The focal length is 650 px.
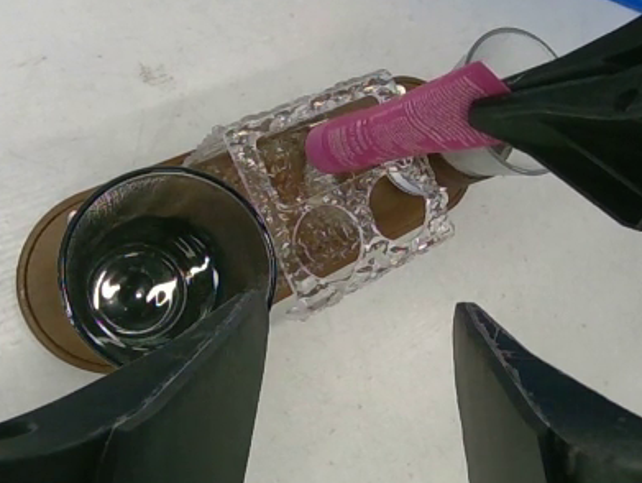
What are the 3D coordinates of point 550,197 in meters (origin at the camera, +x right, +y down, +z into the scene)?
(0.192, -0.036, 0.523)

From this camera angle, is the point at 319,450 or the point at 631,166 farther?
the point at 319,450

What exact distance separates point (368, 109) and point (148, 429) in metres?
0.244

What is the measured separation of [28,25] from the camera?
1.228ft

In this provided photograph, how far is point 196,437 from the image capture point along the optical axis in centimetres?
10.0

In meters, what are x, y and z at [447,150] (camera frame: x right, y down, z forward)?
(0.057, -0.041, 0.284)

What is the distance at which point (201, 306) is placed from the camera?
0.310 meters

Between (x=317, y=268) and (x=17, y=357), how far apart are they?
6.61 inches

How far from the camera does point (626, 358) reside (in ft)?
1.759

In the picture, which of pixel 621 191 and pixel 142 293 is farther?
pixel 142 293

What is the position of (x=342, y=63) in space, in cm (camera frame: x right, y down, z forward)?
(1.6, -12.6, 45.6)

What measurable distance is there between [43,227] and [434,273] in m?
0.257

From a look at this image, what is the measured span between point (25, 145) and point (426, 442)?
1.026 ft

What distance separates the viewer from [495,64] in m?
0.363

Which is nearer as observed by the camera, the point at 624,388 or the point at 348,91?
the point at 348,91

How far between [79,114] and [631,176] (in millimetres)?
299

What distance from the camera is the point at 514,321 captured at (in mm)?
491

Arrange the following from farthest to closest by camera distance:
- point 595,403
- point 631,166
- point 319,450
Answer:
point 319,450, point 631,166, point 595,403

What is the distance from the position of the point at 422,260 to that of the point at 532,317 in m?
0.111

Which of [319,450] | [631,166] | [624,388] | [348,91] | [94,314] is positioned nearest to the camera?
[631,166]

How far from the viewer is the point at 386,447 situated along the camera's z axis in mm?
431

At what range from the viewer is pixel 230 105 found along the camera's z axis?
1.371 feet

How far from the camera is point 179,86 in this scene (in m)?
0.406
